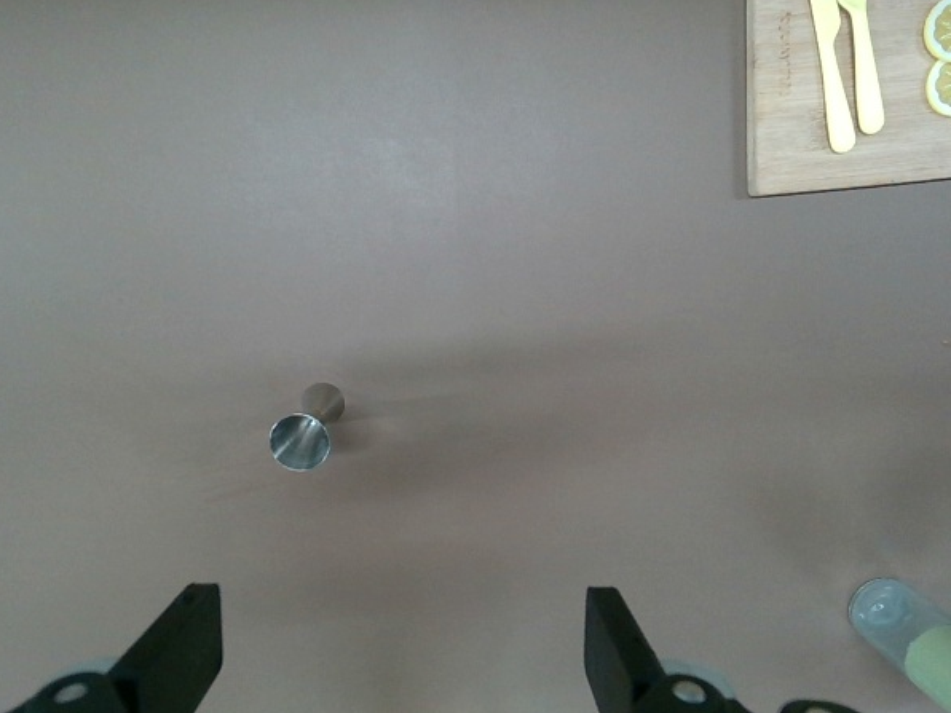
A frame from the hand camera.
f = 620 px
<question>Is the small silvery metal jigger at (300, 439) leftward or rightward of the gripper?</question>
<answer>Left</answer>
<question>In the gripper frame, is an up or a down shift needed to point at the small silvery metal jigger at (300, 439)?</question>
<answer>Down</answer>
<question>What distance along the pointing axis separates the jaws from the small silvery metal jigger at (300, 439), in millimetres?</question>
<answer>332 millimetres</answer>
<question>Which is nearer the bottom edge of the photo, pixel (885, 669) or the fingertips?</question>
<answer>Pixel (885, 669)</answer>
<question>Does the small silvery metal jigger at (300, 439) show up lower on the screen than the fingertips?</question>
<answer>No</answer>
